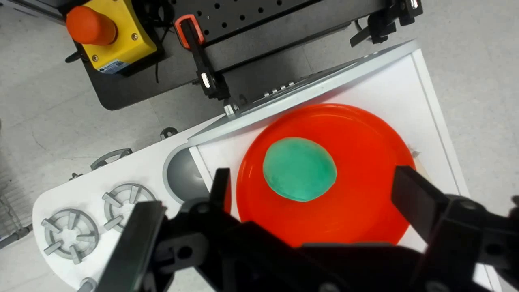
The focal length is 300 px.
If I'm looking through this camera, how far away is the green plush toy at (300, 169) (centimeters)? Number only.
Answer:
26
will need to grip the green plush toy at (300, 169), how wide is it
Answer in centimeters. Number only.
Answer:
7
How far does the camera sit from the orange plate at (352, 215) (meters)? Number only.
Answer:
0.32
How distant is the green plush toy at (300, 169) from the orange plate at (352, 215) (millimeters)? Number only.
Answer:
104
